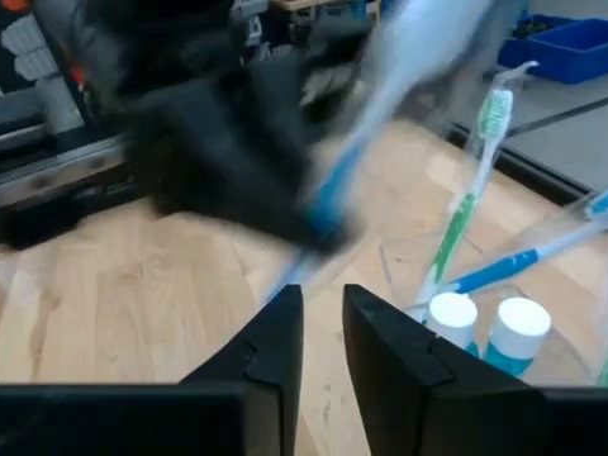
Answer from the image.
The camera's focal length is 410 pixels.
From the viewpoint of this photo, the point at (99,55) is 16.9 centimetres away.
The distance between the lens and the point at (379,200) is 44.7 centimetres.
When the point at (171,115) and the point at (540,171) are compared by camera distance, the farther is the point at (540,171).
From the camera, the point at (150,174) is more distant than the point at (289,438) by 7.4 centimetres.
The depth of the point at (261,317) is 8.2 centimetres.
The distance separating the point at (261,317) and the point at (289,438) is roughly 2.3 centimetres.
